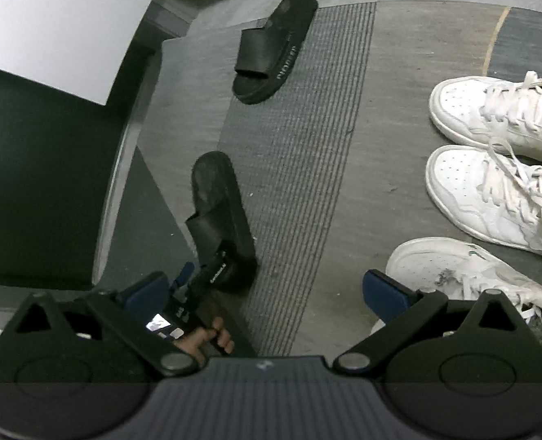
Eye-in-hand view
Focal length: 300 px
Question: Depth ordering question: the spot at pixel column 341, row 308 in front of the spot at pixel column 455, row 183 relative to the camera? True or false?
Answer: False.

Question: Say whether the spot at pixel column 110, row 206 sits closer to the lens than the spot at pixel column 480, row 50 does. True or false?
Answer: False.

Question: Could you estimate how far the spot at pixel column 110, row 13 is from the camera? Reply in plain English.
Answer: The camera is 59.8 centimeters from the spot at pixel column 110, row 13.

